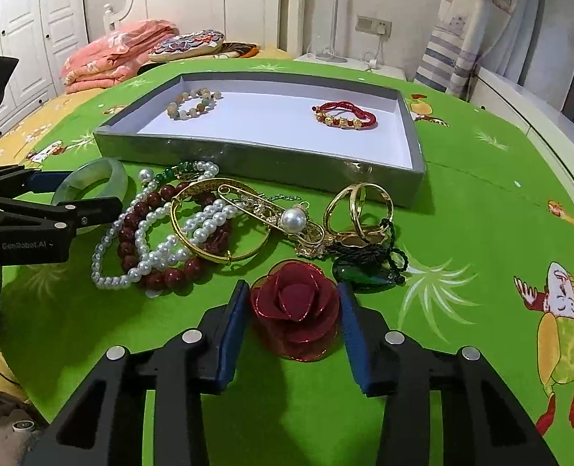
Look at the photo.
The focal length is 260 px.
Can you measure point (297, 321) to point (345, 247), in centimeters?
Answer:
5.5 cm
Find the depth of point (304, 128). I need it in centimeters.
Answer:
23.4 cm
What distance is point (297, 321) from the camera at, in centimeters?
Answer:
9.9 cm
Point (364, 326) is how far from point (314, 408), in centimeters?
Answer:
5.0 cm
Point (345, 247) — depth, in centimeters?
Answer:
13.8 cm
